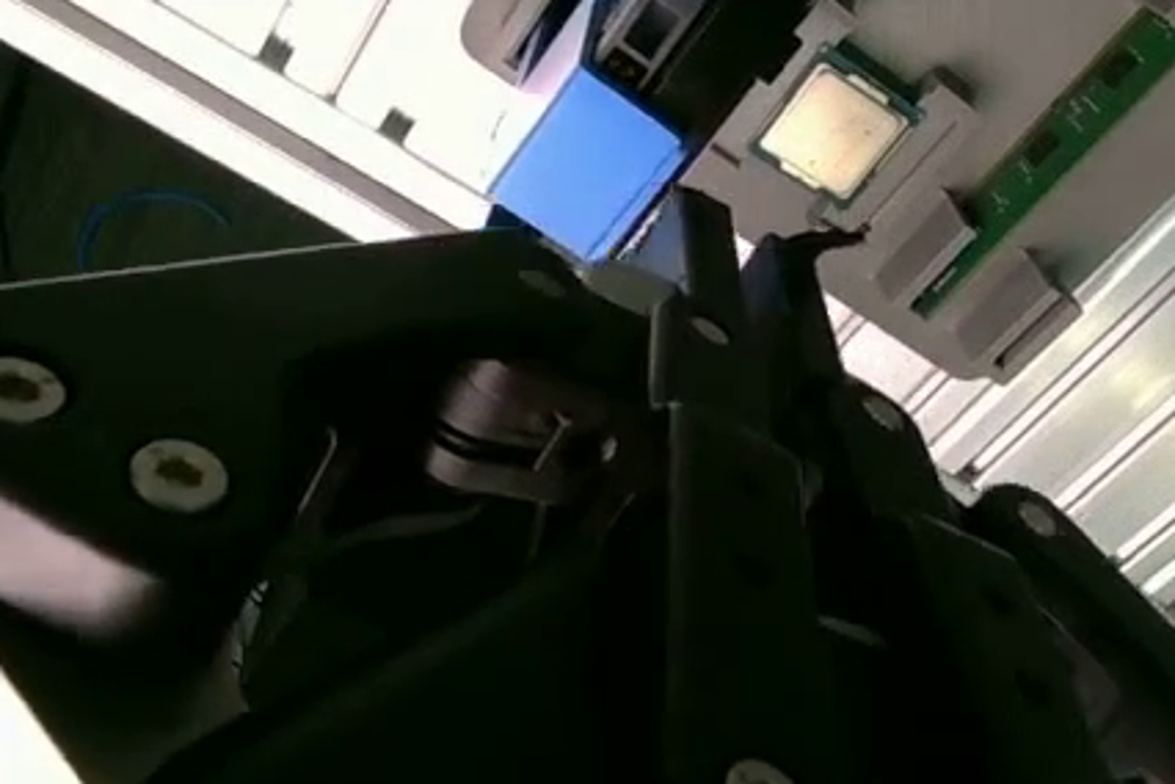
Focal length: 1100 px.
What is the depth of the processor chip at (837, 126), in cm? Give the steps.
Real span ≈ 3.4 cm
Opposite edges: (797, 181), (870, 84)
Apparent span = sqrt((870 - 797)^2 + (181 - 84)^2) = 121 px
Depth = focal length * real span / apparent span = 1100 * 3.4 / 121 = 30.9 cm
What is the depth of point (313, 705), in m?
0.066
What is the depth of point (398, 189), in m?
0.343
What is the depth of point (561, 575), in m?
0.084
